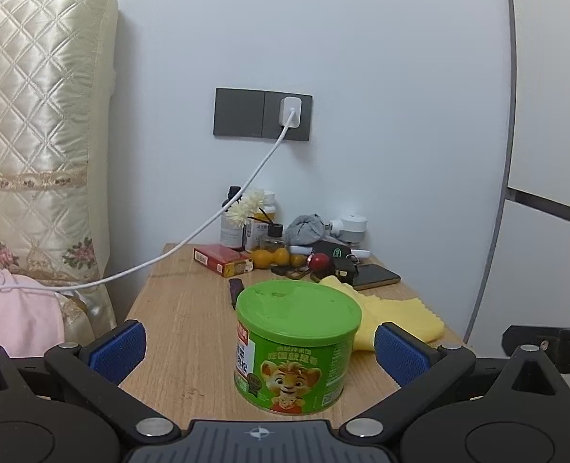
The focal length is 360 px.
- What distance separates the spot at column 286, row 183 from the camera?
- I'd estimate 0.616 meters.
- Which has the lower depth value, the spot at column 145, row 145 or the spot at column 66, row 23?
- It's the spot at column 66, row 23.
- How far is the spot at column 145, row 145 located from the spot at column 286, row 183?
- Looks like 0.252 meters.
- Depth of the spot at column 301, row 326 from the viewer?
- That's 0.242 meters.
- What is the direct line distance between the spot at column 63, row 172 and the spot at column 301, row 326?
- About 0.407 meters apart.
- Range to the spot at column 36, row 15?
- Estimated at 0.366 meters.
